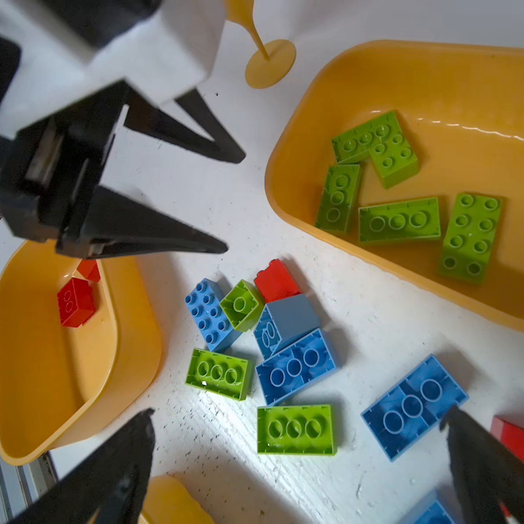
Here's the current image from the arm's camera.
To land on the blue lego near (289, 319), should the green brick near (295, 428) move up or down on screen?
up
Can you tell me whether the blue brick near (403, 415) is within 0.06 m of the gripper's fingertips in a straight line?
no
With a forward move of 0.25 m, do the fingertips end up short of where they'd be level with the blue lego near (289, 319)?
no
